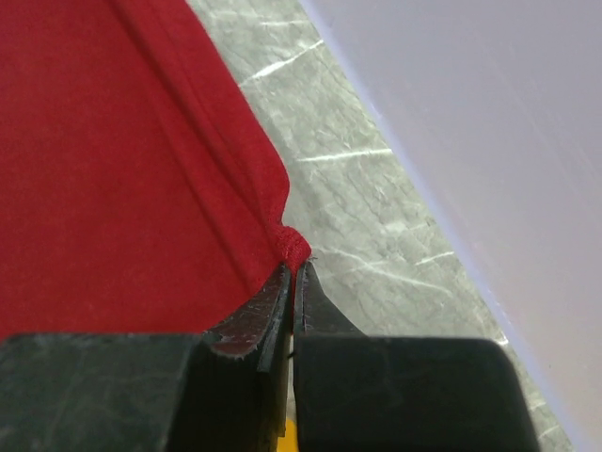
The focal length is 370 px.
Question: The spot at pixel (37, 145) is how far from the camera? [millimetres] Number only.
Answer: 190

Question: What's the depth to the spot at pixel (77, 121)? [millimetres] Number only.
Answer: 197

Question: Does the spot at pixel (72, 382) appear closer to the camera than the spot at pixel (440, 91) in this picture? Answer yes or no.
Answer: Yes.

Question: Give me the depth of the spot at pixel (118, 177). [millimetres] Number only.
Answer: 195

